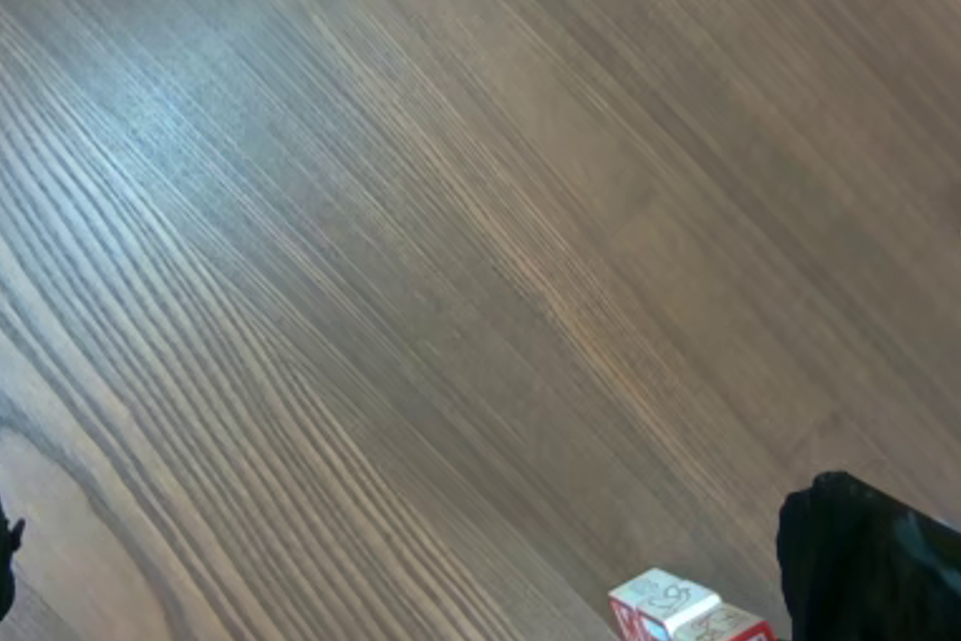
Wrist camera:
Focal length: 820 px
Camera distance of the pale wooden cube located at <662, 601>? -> 385 millimeters.
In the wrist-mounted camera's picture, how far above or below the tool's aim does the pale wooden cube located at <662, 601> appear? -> 256 millimeters down.
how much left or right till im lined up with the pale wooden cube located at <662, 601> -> 121 millimeters right.
